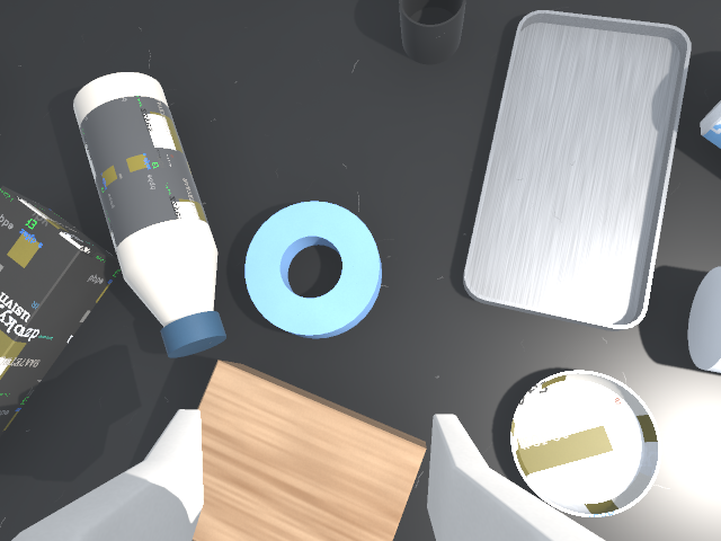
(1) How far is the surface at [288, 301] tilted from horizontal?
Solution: About 0°
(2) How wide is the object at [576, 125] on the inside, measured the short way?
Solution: About 8.1 centimeters
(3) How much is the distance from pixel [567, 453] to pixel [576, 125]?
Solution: About 16.4 centimeters
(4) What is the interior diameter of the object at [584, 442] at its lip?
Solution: About 6.2 centimeters
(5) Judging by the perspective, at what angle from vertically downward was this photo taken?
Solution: About 12°
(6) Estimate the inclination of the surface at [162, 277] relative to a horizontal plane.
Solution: About 22°
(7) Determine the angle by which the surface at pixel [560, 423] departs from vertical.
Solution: About 90°
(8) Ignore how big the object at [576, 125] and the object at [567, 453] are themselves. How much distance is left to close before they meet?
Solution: About 2.2 centimeters
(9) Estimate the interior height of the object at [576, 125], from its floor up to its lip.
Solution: About 0.9 centimeters
